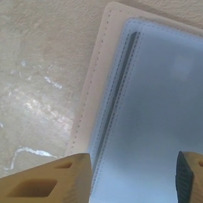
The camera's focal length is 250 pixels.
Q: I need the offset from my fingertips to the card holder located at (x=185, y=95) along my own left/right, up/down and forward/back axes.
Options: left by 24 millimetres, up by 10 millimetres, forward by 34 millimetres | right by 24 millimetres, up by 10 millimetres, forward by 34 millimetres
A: right by 24 millimetres, up by 10 millimetres, forward by 34 millimetres
